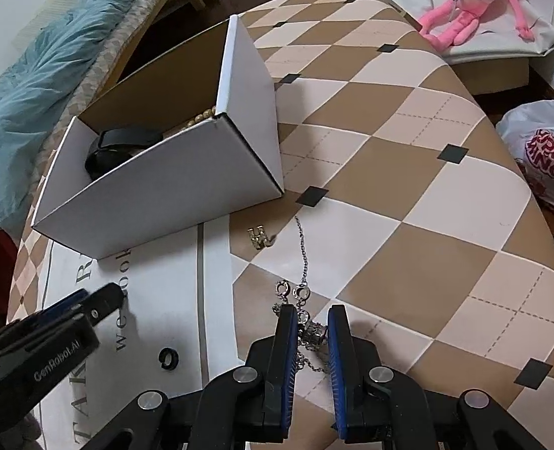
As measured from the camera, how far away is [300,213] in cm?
17.4

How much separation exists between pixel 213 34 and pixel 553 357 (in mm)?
283

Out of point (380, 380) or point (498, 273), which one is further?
point (498, 273)

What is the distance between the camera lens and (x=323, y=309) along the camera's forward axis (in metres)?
0.144

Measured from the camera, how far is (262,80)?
20.4cm

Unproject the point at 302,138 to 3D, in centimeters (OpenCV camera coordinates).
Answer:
(1.6, -5.7, 19.9)

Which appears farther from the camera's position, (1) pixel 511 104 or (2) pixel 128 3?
(2) pixel 128 3

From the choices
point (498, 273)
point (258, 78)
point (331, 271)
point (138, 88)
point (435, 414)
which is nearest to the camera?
point (435, 414)

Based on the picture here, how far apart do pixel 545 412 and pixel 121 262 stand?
28.3 cm

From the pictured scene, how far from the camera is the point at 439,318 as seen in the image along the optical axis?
119mm

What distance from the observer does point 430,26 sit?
1.797 ft

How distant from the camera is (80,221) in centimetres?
18.3

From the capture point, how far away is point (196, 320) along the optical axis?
0.562 ft

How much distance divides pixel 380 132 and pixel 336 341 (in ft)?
0.440

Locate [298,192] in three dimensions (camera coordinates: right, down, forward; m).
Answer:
(0.012, -0.019, 0.181)

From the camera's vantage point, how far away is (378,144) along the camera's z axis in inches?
6.80

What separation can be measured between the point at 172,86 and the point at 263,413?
0.811 ft

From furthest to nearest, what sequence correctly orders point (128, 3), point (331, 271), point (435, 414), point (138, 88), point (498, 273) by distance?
point (128, 3)
point (138, 88)
point (331, 271)
point (498, 273)
point (435, 414)

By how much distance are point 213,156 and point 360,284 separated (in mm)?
94

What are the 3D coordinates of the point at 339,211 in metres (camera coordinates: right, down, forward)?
(0.033, -0.007, 0.164)

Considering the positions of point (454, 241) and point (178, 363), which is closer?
point (454, 241)

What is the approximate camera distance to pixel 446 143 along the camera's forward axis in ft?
0.505

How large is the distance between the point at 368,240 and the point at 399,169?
45 mm
